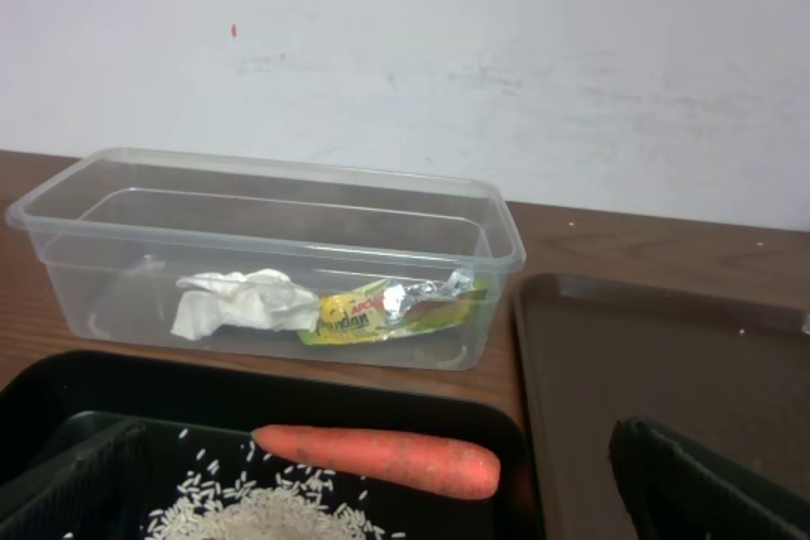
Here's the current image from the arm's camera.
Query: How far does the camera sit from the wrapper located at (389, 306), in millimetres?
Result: approximately 314 millimetres
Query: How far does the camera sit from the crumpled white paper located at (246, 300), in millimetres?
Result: approximately 317 millimetres
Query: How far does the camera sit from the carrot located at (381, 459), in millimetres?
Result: approximately 259 millimetres
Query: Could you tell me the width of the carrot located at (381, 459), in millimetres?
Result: approximately 25 millimetres
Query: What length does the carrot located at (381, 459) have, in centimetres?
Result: approximately 13.9 centimetres
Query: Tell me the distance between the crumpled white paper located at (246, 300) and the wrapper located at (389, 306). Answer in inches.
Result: approximately 3.6 inches
